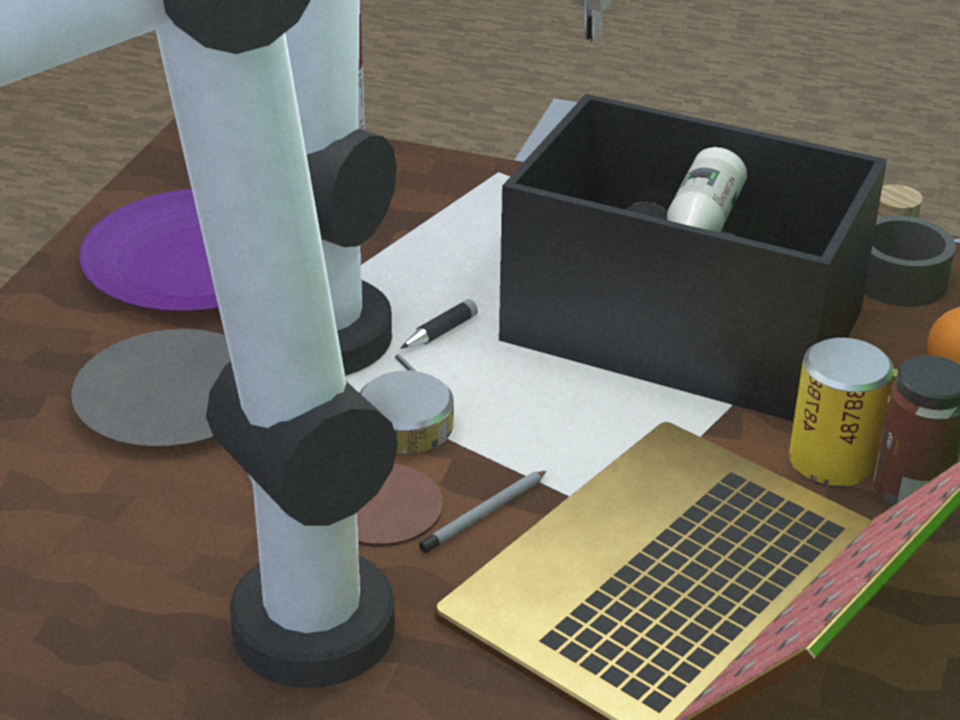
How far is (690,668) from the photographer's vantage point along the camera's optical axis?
126.0 cm

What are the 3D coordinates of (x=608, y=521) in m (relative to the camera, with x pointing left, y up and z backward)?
(-0.105, -0.132, -1.394)

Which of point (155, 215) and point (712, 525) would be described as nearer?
point (712, 525)

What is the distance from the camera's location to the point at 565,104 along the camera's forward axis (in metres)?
3.335

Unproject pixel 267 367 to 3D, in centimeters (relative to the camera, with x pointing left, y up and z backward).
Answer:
(13.8, -0.5, -110.8)

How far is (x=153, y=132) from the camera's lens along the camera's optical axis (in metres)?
3.686

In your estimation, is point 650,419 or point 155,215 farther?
point 155,215

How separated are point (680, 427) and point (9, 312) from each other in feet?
2.168

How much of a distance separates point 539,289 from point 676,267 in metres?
0.142

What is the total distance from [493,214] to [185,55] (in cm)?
86.6

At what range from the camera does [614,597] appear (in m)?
1.322

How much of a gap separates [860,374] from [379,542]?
16.45 inches

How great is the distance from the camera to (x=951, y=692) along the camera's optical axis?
1.262m

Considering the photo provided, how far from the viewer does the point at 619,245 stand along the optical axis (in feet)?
4.928

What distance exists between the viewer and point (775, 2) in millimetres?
4274

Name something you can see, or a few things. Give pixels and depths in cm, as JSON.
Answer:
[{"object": "jar", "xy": [919, 427], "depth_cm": 136.9}, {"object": "can", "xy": [840, 412], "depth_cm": 140.0}]

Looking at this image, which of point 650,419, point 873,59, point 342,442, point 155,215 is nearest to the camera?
point 342,442

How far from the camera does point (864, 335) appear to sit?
64.42 inches
